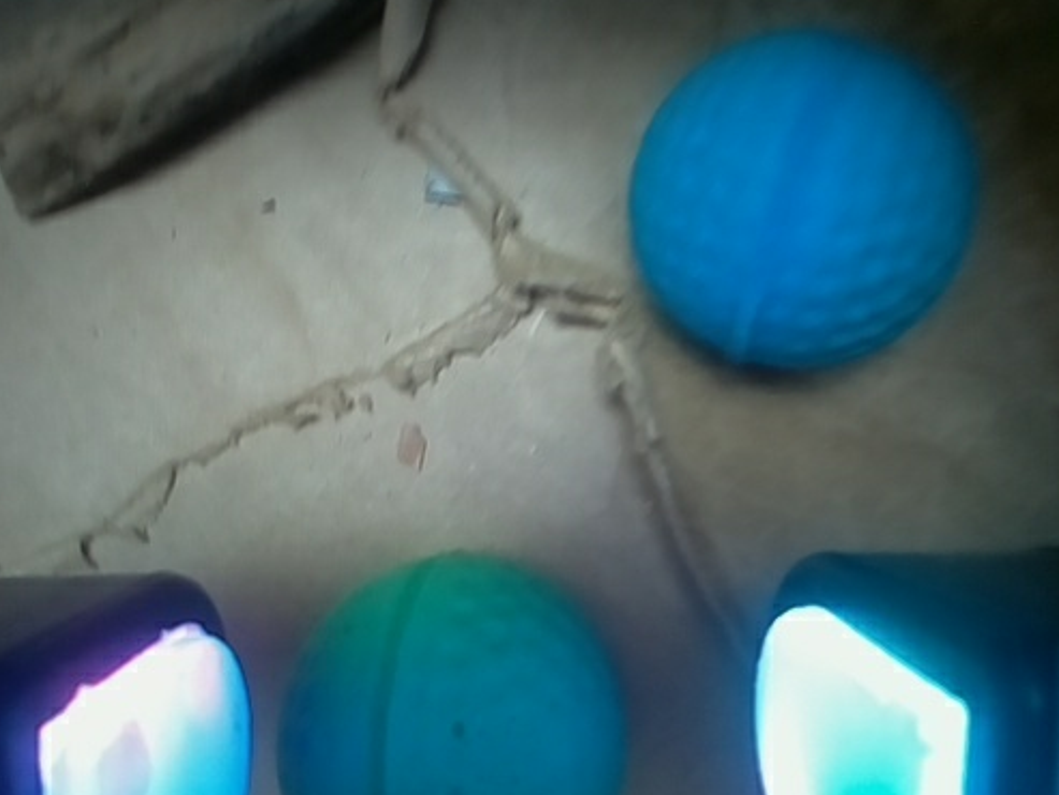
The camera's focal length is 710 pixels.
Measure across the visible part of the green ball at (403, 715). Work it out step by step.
Actual span ≈ 3.7 cm
Edges: (284, 715), (624, 715)
Span in the image = 624 − 284 = 340 px
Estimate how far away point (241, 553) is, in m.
0.103
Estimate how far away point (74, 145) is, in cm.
9.9
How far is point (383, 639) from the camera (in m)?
0.073
